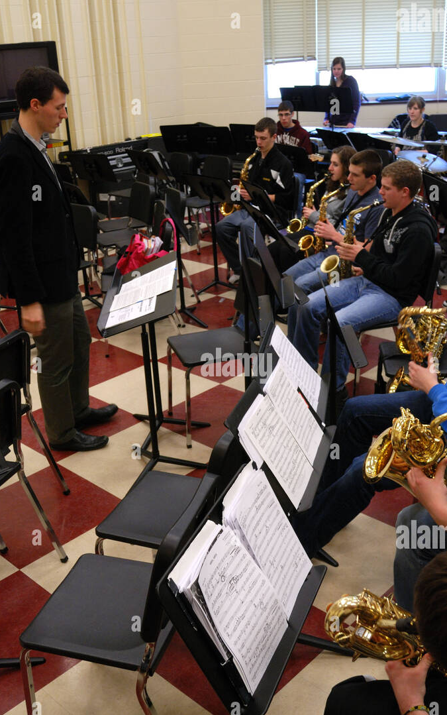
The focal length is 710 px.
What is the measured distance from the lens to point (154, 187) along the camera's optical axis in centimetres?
562

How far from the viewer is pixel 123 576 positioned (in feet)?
7.15

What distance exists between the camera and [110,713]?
2242mm

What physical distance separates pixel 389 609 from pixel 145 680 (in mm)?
672

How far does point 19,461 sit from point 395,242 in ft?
7.53

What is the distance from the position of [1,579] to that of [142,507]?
0.81 meters

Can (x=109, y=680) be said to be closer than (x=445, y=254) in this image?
Yes

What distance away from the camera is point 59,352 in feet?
11.4

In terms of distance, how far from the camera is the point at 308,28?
32.3ft

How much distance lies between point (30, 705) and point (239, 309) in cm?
224

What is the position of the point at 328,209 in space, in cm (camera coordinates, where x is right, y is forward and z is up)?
(73, 502, 103)

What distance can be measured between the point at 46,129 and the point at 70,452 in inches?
62.1

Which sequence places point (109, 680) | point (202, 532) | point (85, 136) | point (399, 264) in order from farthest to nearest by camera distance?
1. point (85, 136)
2. point (399, 264)
3. point (109, 680)
4. point (202, 532)

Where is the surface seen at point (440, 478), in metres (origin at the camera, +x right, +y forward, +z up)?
(0.67, 2.17, -0.37)

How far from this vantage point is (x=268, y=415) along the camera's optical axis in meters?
1.99

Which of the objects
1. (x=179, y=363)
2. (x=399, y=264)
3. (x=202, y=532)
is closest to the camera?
(x=202, y=532)

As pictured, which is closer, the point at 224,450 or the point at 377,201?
the point at 224,450

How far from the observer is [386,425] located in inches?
117

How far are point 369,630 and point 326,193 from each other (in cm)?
399

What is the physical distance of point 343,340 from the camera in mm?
2871

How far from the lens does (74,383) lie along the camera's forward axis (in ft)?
12.4

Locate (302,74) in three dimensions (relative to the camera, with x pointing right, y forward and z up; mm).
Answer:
(1098, 10113, 3919)
